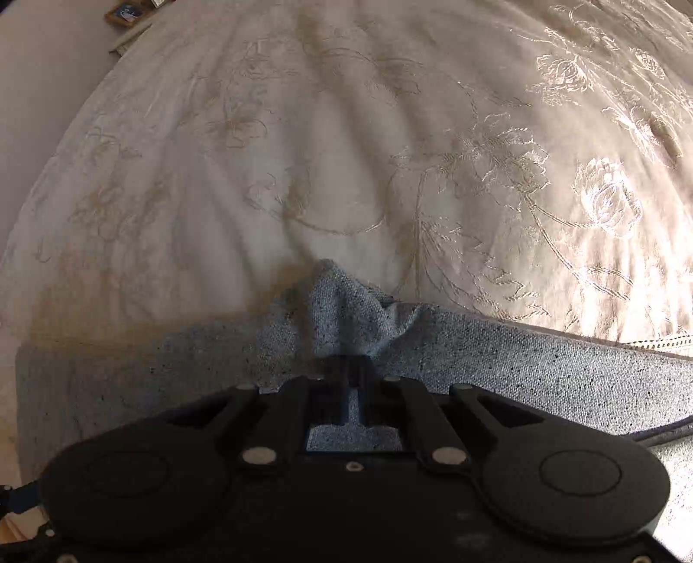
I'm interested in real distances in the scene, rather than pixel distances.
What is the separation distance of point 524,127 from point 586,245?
0.287 feet

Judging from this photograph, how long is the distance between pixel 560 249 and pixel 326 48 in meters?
0.26

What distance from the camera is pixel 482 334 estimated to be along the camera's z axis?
12.4cm

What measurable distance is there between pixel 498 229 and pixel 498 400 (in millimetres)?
103

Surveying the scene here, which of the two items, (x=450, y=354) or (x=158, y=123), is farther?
(x=158, y=123)

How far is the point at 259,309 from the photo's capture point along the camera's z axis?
162 mm

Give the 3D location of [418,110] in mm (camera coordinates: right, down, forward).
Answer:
(43, -117, 189)

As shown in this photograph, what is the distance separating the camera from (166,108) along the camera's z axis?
0.858ft

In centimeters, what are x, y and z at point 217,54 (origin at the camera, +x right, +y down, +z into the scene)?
(-16.1, -27.6, 28.6)

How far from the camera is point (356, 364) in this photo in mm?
122

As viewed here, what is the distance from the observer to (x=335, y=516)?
1.66 inches

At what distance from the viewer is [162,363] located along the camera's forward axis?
5.61 inches

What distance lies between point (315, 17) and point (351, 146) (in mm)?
245

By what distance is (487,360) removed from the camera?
12.1 cm

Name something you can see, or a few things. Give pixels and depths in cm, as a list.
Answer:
- pants (334,299): 13.7 cm

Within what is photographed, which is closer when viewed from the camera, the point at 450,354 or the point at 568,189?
the point at 450,354

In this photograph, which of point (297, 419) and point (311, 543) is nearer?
point (311, 543)

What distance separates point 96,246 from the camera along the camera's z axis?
0.21 m
